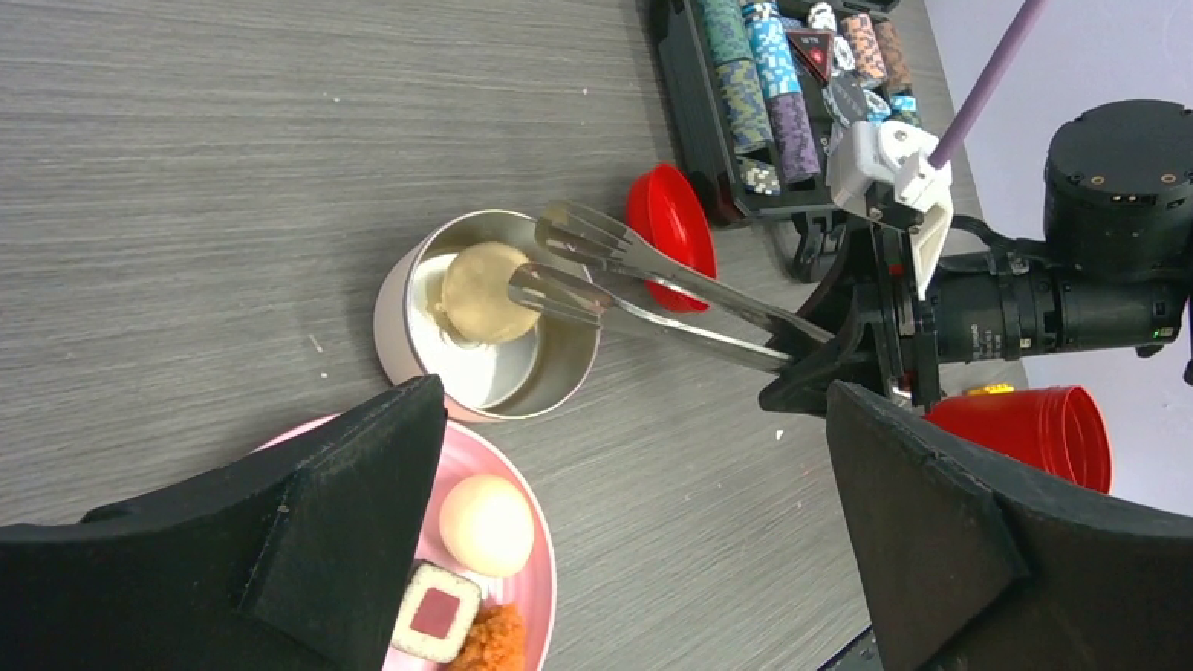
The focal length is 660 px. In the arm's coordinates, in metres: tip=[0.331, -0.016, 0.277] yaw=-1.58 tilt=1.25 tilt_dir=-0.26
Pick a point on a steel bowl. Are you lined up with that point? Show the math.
Steel bowl: at (390, 338)
Going straight down, the gripper lands at: (343, 456)
Offset right in the picture ≈ 0.007 m
Offset up in the picture ≈ 0.058 m
Picture right, in the arm's axes = (cos(yaw), sin(yaw)) = (cos(-1.58), sin(-1.58)) = (-0.009, -1.000)
Picture up, in the arm's axes = (-sin(yaw), cos(yaw)) = (1.000, -0.009)
Move = offset right × picture right + offset up × picture up = 0.007 × (-0.009, -1.000) + 0.058 × (1.000, -0.009) = (0.058, -0.008) m
Goal = tip + move = (0.331, -0.016) + (0.058, -0.008) = (0.389, -0.024) m
Length of the move = √(0.058² + (-0.008)²) = 0.059 m
Lined up (within 0.02 m)? 0.059 ≥ 0.02, so no
